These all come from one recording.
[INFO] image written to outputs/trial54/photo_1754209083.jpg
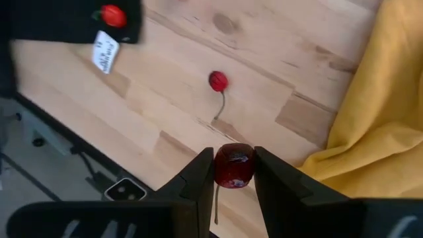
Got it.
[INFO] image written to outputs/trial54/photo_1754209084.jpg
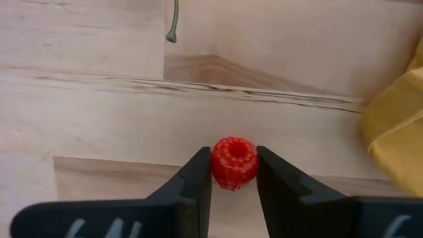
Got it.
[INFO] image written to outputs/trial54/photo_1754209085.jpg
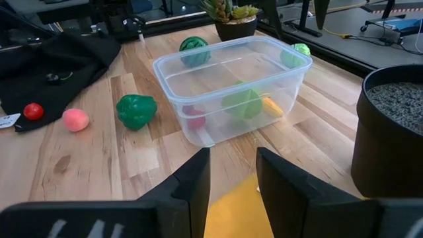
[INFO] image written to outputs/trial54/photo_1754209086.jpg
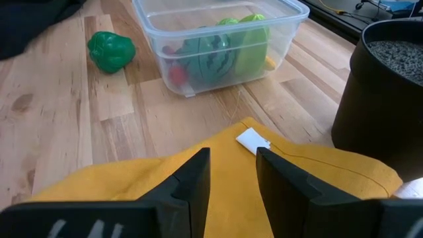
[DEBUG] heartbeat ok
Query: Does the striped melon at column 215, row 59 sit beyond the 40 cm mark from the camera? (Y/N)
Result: N
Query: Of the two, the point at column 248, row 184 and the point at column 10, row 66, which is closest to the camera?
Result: the point at column 248, row 184
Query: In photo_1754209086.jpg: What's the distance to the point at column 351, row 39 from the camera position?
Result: about 37.0 cm
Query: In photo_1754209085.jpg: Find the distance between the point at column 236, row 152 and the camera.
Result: about 26.0 cm
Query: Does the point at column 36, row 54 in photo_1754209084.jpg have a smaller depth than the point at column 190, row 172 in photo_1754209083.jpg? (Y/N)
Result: N
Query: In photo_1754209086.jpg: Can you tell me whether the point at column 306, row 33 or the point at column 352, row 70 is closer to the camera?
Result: the point at column 352, row 70
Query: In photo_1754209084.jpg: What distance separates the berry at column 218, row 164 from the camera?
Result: about 9.7 cm
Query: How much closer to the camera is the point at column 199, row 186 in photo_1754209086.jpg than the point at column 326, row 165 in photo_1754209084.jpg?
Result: 4.4 cm
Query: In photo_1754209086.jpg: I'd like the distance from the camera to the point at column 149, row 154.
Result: about 19.6 cm
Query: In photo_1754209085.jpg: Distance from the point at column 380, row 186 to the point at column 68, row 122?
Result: about 36.6 cm
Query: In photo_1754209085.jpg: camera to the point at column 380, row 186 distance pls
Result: about 17.6 cm
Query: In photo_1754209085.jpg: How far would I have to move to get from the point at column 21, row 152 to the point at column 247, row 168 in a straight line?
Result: about 29.7 cm
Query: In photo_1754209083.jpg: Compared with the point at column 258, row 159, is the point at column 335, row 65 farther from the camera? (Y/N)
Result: Y
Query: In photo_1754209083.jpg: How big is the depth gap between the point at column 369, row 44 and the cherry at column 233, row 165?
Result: about 8.8 cm
